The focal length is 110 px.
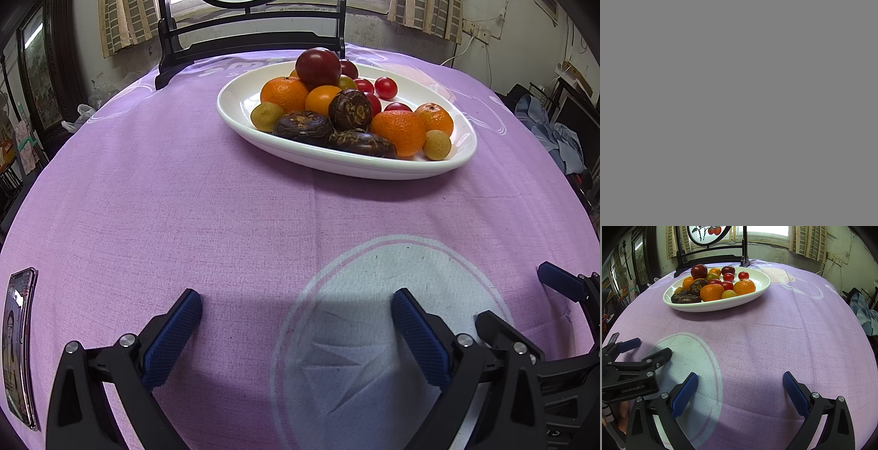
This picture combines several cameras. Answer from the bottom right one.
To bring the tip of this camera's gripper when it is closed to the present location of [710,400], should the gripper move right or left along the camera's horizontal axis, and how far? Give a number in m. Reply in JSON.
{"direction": "left", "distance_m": 0.034}

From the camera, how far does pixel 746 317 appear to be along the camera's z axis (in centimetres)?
17.2

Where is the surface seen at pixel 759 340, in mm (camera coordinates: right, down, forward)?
(27, -5, 145)

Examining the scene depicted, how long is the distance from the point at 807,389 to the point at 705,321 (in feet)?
0.553

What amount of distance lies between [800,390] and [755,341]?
0.087 m

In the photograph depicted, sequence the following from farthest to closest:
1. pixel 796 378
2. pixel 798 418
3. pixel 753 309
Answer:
pixel 753 309 > pixel 796 378 > pixel 798 418

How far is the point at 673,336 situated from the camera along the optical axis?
5.90 inches

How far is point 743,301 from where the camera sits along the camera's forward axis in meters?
0.156

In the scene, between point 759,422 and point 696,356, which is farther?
point 696,356

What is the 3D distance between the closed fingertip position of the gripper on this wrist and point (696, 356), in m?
0.063

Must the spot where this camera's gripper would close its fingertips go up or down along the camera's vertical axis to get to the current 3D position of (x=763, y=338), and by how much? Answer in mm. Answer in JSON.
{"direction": "up", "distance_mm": 44}

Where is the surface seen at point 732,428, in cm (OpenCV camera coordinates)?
(-0.8, 8.5, 8.0)

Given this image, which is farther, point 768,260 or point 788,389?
point 768,260

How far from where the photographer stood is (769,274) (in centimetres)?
30.0

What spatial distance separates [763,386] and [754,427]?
0.154 feet

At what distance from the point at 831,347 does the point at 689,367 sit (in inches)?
8.58

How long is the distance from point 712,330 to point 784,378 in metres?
0.118

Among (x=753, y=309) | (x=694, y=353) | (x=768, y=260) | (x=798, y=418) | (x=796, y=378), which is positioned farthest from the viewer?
(x=768, y=260)

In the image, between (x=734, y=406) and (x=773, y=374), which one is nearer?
(x=734, y=406)

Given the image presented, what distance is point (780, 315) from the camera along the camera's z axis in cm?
17.7

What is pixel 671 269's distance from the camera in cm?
95.7

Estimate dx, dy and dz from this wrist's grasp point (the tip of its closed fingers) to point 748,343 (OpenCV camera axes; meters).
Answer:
(0.010, -0.037, 0.013)

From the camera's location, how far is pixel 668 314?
0.607 ft

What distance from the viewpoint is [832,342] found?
136 millimetres

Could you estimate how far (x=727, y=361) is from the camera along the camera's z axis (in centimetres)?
12.7

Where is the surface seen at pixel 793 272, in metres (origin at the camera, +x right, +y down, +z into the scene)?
(0.218, -0.293, 0.327)

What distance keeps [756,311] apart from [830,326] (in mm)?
161
